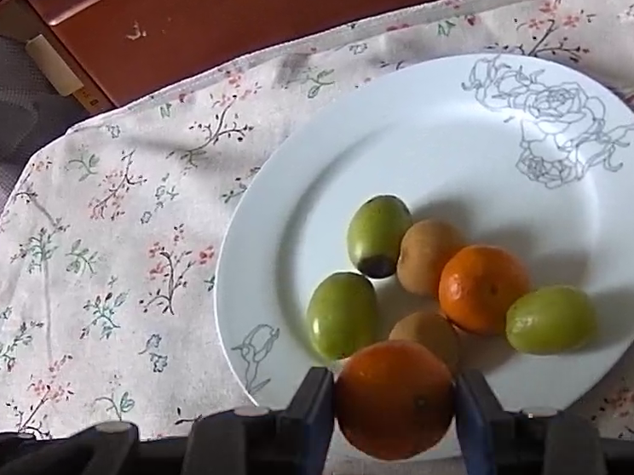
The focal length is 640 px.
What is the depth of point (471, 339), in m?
0.235
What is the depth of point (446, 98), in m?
0.313
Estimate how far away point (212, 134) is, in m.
0.391
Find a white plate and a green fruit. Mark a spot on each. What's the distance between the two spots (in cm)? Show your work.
White plate: at (515, 148), depth ≈ 28.5 cm
Green fruit: at (549, 321), depth ≈ 20.3 cm
Difference across the image ≈ 6.8 cm
Depth difference = 28.5 − 20.3 = 8.2 cm
Distance = √(difference across the image² + depth difference²) = √(6.8² + 8.2²) = 10.7 cm
